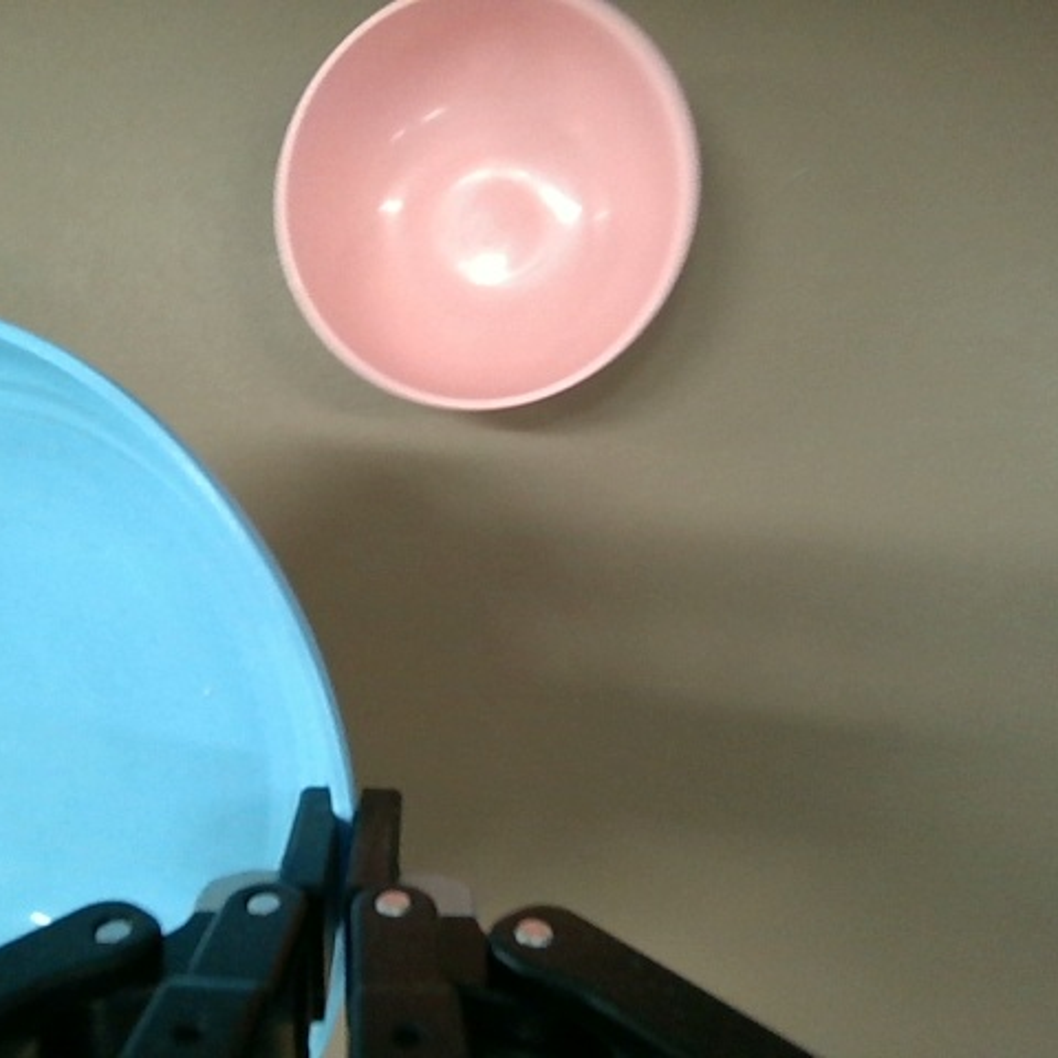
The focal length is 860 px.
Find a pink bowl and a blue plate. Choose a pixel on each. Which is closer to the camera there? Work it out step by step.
Pink bowl: pixel (486, 197), depth ≈ 31.5 cm
Blue plate: pixel (16, 684), depth ≈ 17.3 cm
Compare the depths: 17.3 < 31.5
Closer to the camera: blue plate
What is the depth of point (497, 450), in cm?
33.9
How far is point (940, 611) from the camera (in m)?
0.317
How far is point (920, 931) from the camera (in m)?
0.336
